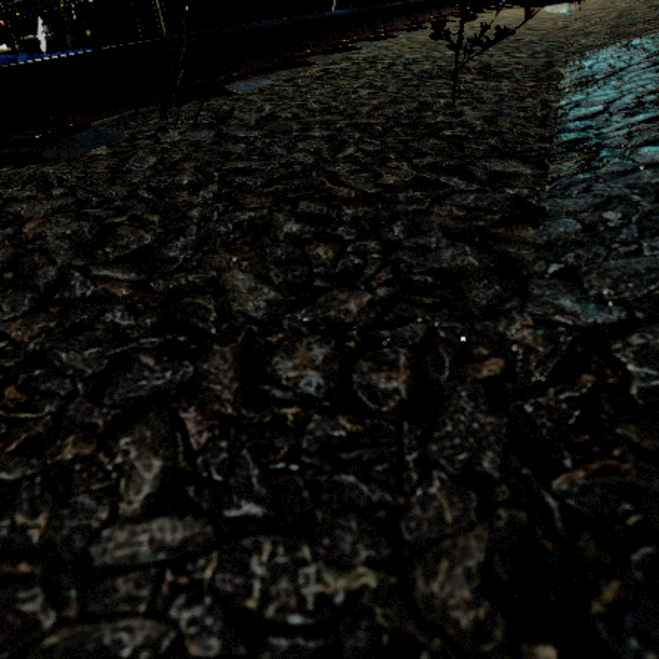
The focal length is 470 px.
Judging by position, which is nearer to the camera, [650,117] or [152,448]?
[152,448]

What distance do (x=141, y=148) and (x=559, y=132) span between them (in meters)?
0.99

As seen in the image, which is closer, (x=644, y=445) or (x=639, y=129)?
(x=644, y=445)

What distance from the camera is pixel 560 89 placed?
4.83ft

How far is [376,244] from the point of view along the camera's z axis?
661 millimetres

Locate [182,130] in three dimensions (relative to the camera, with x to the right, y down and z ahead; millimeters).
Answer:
(-370, -499, 1105)

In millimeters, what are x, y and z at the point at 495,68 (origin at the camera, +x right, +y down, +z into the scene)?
(629, -1001, 1778)

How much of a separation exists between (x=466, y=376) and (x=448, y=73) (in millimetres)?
1627

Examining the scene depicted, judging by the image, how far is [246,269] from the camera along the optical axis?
1.97 ft

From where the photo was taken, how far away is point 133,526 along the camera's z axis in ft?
1.09

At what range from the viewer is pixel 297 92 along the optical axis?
1459 millimetres

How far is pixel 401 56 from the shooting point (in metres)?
2.05

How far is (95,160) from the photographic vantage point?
0.93m

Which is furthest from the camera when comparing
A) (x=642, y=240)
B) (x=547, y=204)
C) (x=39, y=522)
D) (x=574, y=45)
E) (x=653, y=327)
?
(x=574, y=45)

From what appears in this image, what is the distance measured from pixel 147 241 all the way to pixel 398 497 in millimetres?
492

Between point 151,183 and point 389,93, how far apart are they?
3.04 ft

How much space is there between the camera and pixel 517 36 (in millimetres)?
2703

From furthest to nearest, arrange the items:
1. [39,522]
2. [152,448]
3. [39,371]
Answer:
[39,371] > [152,448] > [39,522]

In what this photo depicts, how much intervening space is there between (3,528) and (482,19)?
15.9ft

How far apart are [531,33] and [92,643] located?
3529 millimetres

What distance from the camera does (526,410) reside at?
454 mm

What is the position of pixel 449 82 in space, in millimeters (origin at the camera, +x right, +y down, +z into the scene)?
(407, -849, 1578)

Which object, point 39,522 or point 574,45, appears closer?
point 39,522
